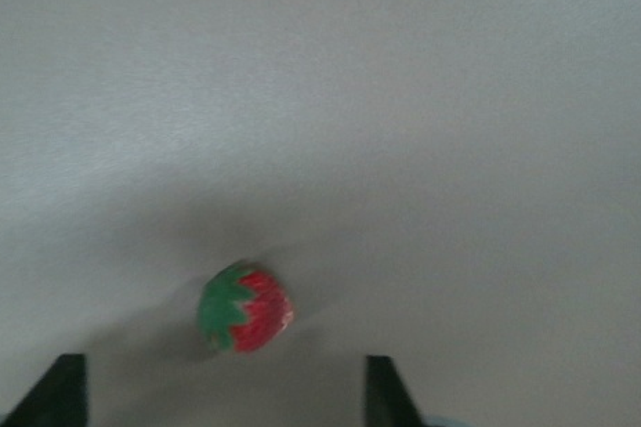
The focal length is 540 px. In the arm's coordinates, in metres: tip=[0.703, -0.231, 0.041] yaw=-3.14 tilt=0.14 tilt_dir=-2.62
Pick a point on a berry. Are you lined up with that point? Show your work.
Berry: at (246, 307)
Spot straight below the gripper: (221, 343)
Error right in the picture ~ 0.009 m
Error up in the picture ~ 0.014 m
Picture right, in the arm's axes = (cos(yaw), sin(yaw)) = (cos(-3.14), sin(-3.14)) = (-1.000, -0.002)
Picture up, in the arm's axes = (-sin(yaw), cos(yaw)) = (0.002, -1.000)
Move = error right * picture right + error up * picture up = 0.009 * (-1.000, -0.002) + 0.014 * (0.002, -1.000) = (-0.009, -0.014) m
Goal = tip + move = (0.703, -0.231) + (-0.009, -0.014) = (0.694, -0.245) m
Length of the move = sqrt((-0.009)**2 + (-0.014)**2) = 0.017 m
Lined up (within 0.02 m)? 0.017 < 0.02, so yes
